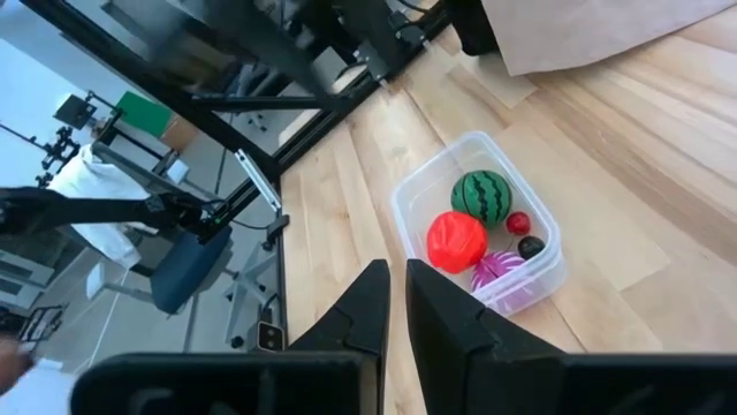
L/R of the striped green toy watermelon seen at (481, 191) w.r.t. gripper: right
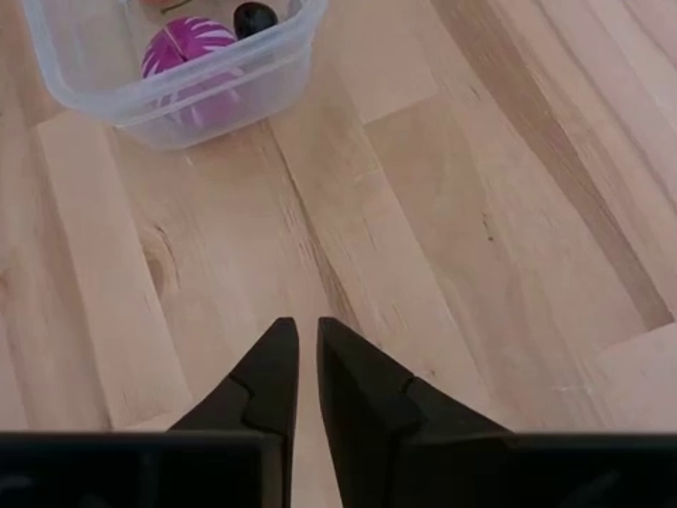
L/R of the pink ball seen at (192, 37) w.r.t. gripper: left
